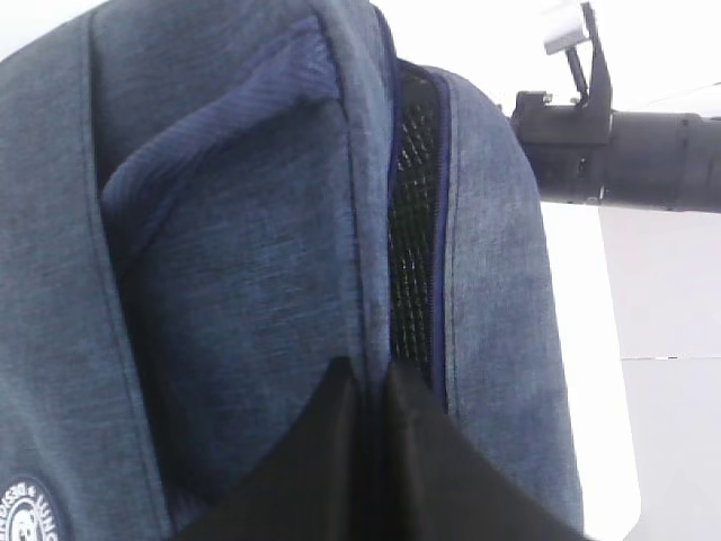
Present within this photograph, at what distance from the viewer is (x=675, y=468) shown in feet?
3.192

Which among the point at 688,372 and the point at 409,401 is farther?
the point at 688,372

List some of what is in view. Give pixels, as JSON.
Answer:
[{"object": "bag", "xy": [227, 283]}]

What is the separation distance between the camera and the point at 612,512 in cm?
69.9

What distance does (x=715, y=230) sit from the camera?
3.153 ft

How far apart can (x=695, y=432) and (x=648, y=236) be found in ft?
1.148

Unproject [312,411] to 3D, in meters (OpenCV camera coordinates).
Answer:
(-0.008, 0.027, 0.095)

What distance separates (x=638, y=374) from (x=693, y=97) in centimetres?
48.9

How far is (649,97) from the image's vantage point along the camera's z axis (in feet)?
2.815

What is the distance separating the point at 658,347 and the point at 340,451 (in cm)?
109.0

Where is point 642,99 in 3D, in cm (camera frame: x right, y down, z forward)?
(43.5, -23.5, 86.3)

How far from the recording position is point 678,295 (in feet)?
3.269

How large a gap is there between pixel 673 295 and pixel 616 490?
426 millimetres

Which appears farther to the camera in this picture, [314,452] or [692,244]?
[692,244]

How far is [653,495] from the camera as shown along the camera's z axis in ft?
3.209

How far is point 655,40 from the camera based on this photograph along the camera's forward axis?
0.705 meters

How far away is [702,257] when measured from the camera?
97.5 centimetres

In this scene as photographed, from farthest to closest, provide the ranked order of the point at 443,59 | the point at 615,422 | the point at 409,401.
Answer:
1. the point at 615,422
2. the point at 443,59
3. the point at 409,401
